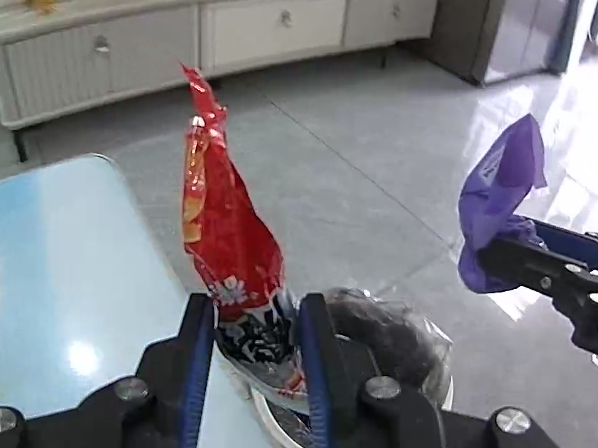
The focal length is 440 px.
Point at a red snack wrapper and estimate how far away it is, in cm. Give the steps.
Location: (237, 259)
Edges: (190, 256), (268, 229)
Size in pixels = √((268 - 190)² + (256 - 229)²) = 83 px
Physical size ≈ 2.1 cm
Depth = focal length × physical size / size in pixels = 440 × 2.1 / 83 = 11.1 cm
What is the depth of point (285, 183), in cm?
116.8
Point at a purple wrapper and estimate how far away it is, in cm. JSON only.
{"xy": [510, 170], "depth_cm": 15.3}
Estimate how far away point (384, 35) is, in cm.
170.3
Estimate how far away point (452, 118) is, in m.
1.544
